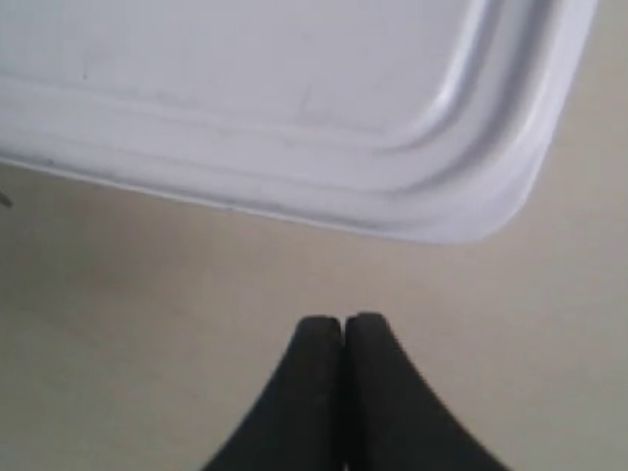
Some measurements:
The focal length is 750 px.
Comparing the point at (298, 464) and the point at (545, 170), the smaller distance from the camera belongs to the point at (298, 464).
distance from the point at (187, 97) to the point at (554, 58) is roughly 0.061 m
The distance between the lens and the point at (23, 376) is 0.214 m.
